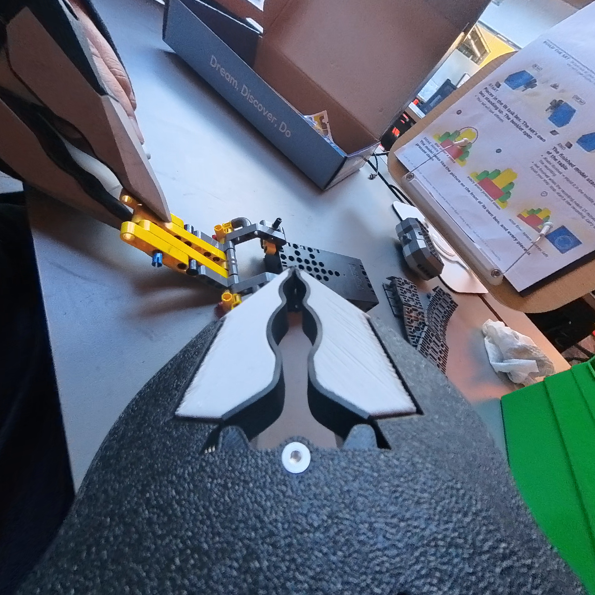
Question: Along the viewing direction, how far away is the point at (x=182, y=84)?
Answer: approximately 0.341 meters

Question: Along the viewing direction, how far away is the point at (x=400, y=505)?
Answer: approximately 0.045 meters

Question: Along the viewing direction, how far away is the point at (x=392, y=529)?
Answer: approximately 0.042 meters

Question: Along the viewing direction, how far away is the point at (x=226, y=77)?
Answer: approximately 0.350 meters

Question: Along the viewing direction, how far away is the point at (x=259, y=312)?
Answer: approximately 0.101 meters

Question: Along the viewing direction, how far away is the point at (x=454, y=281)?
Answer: approximately 0.440 meters

